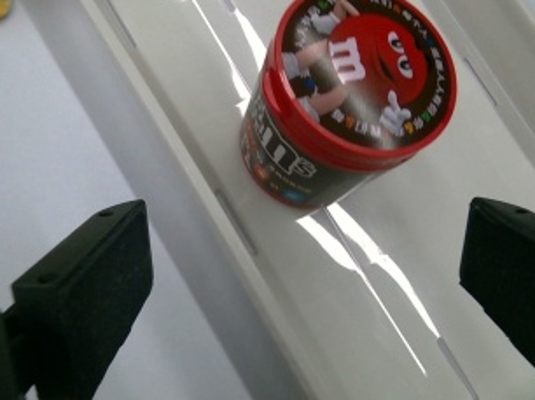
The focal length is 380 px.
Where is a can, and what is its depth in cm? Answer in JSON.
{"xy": [350, 107], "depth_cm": 11.3}
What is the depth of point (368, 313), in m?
0.182
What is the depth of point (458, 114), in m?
0.222
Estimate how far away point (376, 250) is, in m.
0.190
